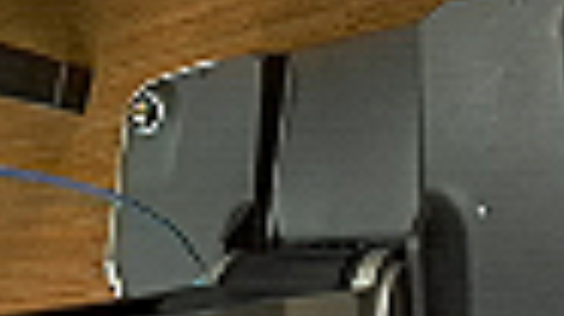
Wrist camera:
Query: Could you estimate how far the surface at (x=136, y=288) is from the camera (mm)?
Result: 675 millimeters
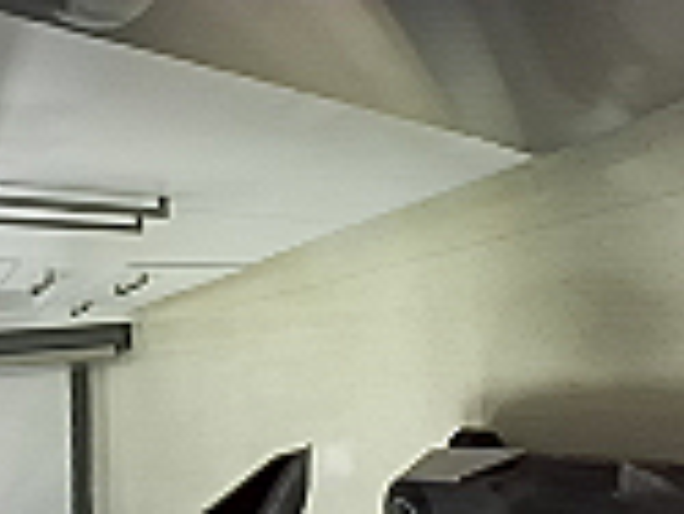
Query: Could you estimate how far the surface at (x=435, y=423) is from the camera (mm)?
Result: 1047 millimeters
